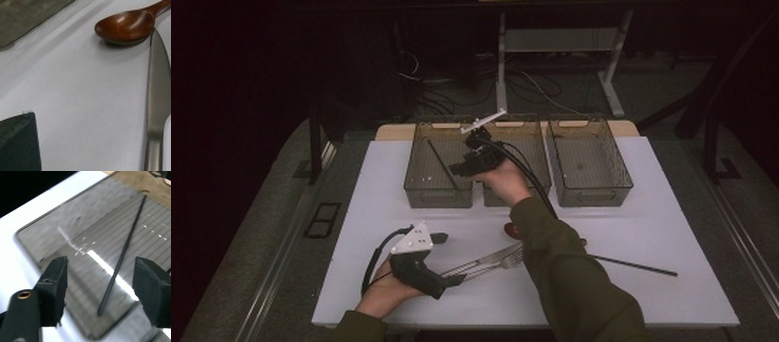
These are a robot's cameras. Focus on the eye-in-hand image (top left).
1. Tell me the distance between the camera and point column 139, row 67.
Its depth is about 21.6 cm.
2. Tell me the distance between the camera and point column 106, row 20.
Its depth is about 23.6 cm.
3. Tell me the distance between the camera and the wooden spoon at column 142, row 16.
Its depth is about 24.2 cm.
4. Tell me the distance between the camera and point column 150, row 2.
Its depth is about 29.0 cm.
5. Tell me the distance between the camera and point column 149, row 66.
Its depth is about 21.3 cm.
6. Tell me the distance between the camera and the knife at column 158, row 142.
Its depth is about 15.9 cm.
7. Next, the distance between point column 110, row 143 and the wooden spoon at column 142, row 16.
About 13.0 cm, straight-line.
